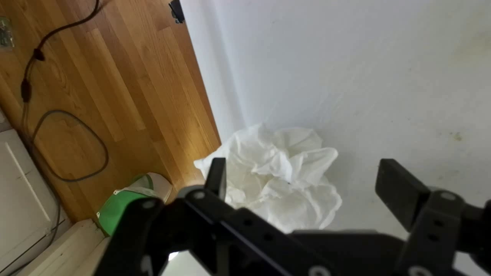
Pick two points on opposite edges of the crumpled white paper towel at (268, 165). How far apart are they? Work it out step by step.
Actual size ~ 9.1 cm
Edge pixels: (223, 143), (341, 202)
Size in pixels = sqrt((341 - 223)**2 + (202 - 143)**2) = 132 px
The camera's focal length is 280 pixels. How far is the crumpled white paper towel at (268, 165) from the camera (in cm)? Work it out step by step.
Depth = focal length * actual size / size in pixels = 280 * 9.1 / 132 = 19.3 cm
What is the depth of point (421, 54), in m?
0.176
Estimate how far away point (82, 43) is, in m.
1.206
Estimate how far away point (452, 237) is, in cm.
8.6
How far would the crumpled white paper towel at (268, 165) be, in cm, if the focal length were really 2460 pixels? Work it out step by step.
Depth = focal length * actual size / size in pixels = 2460 * 9.1 / 132 = 169.6 cm
